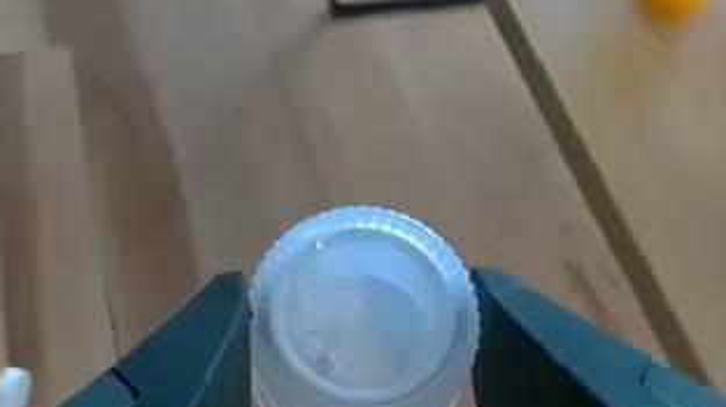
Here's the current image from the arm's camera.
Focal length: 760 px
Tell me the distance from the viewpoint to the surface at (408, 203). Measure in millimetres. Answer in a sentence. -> Along the camera's viewing axis, the surface at (408, 203) is 390 mm out.
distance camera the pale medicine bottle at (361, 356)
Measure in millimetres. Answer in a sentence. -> The camera sees the pale medicine bottle at (361, 356) at a depth of 100 mm.
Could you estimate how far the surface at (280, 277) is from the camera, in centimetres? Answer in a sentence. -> The z-distance from the camera to the surface at (280, 277) is 10.2 cm.
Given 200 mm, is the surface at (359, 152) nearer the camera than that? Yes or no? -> No.
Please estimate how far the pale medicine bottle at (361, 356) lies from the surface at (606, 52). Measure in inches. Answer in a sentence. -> The distance separating the pale medicine bottle at (361, 356) and the surface at (606, 52) is roughly 7.6 in.
